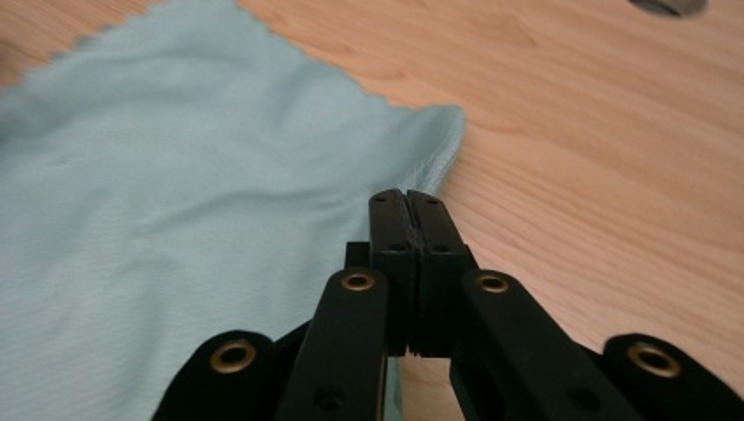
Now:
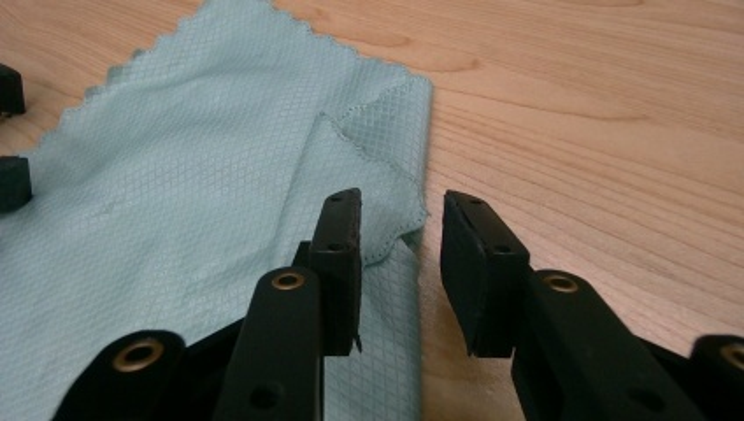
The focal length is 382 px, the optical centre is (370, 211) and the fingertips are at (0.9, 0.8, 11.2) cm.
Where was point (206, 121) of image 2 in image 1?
[163, 94]
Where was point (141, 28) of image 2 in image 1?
[109, 6]
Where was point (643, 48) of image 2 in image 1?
[529, 79]
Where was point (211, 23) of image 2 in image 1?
[180, 12]
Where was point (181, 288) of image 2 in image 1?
[127, 231]
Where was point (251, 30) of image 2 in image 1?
[215, 23]
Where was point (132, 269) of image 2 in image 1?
[82, 211]
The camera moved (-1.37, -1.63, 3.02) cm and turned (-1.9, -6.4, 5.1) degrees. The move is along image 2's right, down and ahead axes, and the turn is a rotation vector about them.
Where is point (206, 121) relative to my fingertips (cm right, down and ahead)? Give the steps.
In image 1: (163, 94)
Lens distortion: small, but the shift is too small to rely on once the turn is undone
Estimated depth: about 16.3 cm
Right of the camera = (x - centre x) * depth / focal length = (206 - 370) * 16.3 / 382 = -7.0 cm
Down from the camera = (y - centre y) * depth / focal length = (121 - 211) * 16.3 / 382 = -3.8 cm
From the fingertips = (right, down, depth) - fingertips = (-7.0, -3.8, 16.3) - (0.9, 0.8, 11.2) = (-7.9, -4.6, 5.1) cm
If I closed now, would that point be between the fingertips? no
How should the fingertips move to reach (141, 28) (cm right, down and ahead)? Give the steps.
In image 1: (109, 6)
Lens distortion: small
Without the rotation = (109, 6) rotated by (1.9, 6.4, -5.1) degrees = (147, 25)
Shift in x = 147 - 141 = 6 px, too small to triangulate
Estimated depth: about 20.4 cm
Right of the camera: about -12.4 cm
Down from the camera: about -9.9 cm
From the fingertips = (right, down, depth) - fingertips = (-12.4, -9.9, 20.4) - (0.9, 0.8, 11.2) = (-13.3, -10.7, 9.2) cm
If I closed now, would that point be between the fingertips? no
